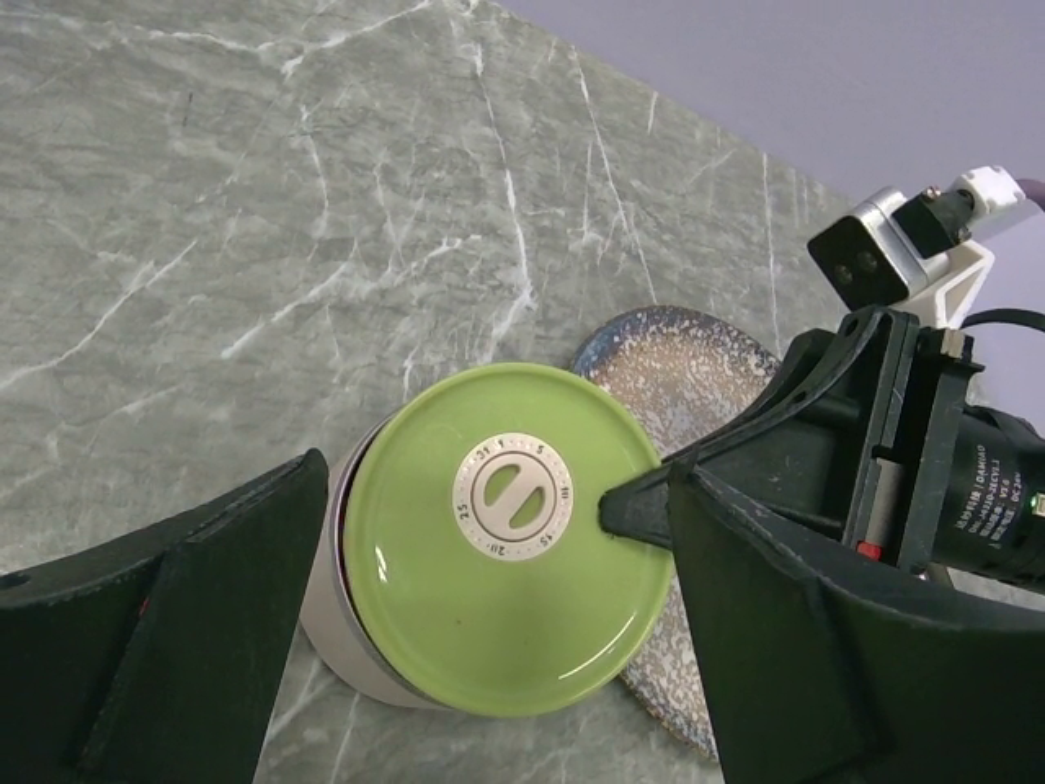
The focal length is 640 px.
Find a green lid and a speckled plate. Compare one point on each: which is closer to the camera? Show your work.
Green lid: pixel (495, 595), depth ≈ 20.8 cm
Speckled plate: pixel (680, 368), depth ≈ 42.1 cm
Comparison: 20.8 < 42.1
Answer: green lid
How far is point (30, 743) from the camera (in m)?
0.065
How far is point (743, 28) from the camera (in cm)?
52.4
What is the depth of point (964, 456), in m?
0.213
